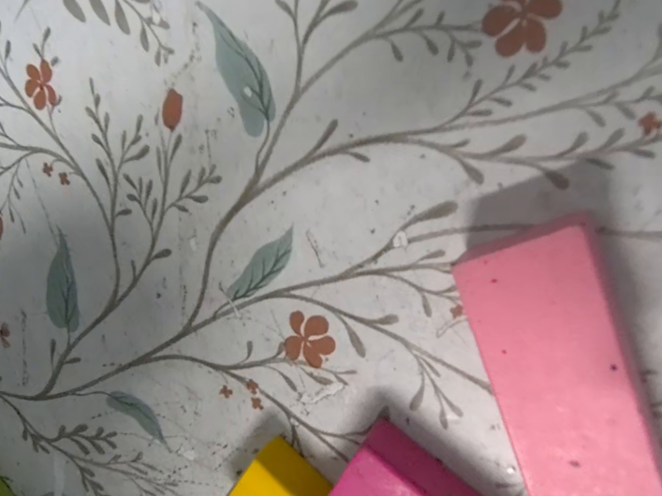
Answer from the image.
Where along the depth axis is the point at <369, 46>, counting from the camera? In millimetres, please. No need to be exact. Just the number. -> 149
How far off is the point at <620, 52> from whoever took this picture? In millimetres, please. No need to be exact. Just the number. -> 126
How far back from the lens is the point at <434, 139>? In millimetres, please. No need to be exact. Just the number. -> 146
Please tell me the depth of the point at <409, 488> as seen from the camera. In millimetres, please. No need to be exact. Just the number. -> 151
